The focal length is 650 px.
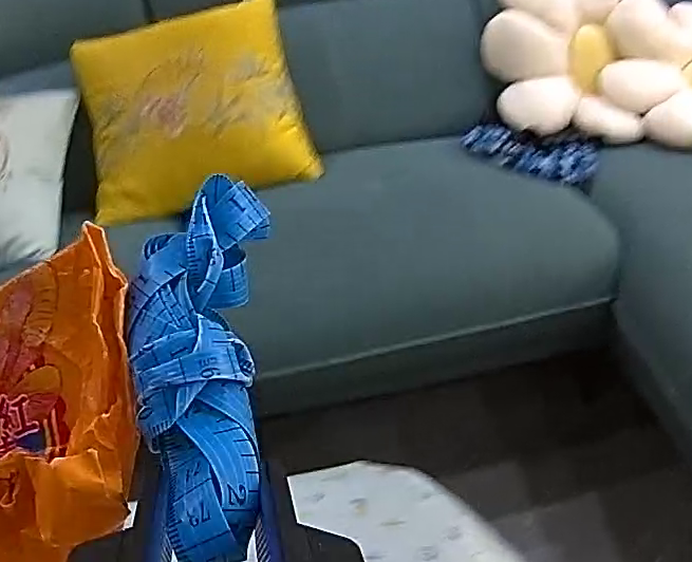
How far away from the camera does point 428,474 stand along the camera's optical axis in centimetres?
111.8

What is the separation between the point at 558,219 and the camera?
1.022m

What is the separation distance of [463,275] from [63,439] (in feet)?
2.824

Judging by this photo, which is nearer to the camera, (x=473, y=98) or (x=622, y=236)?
(x=622, y=236)

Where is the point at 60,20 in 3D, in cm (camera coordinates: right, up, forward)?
(-60.2, 59.1, 127.1)

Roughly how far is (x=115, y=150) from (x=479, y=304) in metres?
0.729

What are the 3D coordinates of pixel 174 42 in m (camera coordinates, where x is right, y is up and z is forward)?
(-0.318, 0.472, 1.196)

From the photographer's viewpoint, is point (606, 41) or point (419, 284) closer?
point (419, 284)

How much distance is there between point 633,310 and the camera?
3.052 feet

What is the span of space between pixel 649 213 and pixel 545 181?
0.645ft

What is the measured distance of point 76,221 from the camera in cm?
121.2

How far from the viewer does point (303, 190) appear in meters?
1.160

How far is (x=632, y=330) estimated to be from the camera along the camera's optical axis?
925 millimetres

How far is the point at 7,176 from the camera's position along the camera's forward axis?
1103 mm

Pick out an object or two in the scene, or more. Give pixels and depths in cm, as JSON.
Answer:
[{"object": "bundled blue tape measure", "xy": [202, 335], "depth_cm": 11.9}]

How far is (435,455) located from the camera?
3.779ft

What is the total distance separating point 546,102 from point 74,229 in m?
0.985

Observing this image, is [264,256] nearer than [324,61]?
Yes
